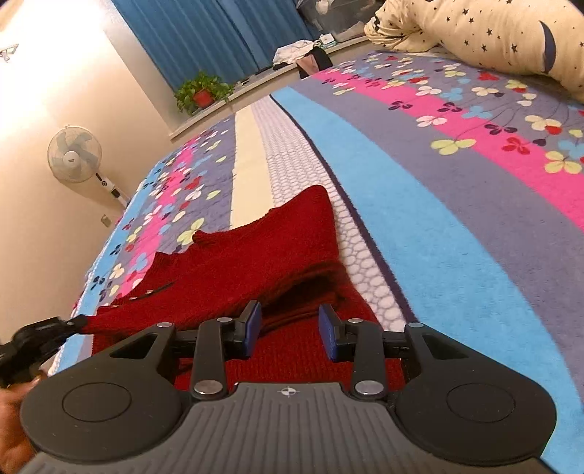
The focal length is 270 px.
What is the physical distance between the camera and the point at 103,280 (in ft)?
2.046

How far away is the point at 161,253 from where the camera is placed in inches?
18.66

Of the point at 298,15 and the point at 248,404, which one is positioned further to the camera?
the point at 298,15

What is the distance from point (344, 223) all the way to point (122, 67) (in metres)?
2.030

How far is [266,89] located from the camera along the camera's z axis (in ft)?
5.496

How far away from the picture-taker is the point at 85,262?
4.781 feet

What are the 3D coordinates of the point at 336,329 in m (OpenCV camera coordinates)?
(0.017, 0.031, 0.094)

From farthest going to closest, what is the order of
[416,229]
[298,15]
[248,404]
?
[298,15], [416,229], [248,404]

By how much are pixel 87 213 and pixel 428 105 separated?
83.53 inches

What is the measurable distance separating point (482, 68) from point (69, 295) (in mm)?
2198

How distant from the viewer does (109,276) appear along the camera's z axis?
24.55 inches

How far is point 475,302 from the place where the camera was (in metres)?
0.198

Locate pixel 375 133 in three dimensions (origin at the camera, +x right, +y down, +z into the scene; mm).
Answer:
(173, -223, 500)

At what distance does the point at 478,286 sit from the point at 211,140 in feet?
3.665

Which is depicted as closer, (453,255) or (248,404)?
(248,404)

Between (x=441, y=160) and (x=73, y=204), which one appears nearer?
(x=441, y=160)

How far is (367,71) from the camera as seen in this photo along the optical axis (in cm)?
90.4

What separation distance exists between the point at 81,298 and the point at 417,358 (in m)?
0.848

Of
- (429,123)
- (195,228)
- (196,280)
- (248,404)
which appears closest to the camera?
(248,404)

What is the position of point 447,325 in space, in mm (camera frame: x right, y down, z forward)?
(135, 69, 199)

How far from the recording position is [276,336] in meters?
0.258

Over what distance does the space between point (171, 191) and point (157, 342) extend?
857 millimetres

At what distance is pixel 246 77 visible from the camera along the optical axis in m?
2.068
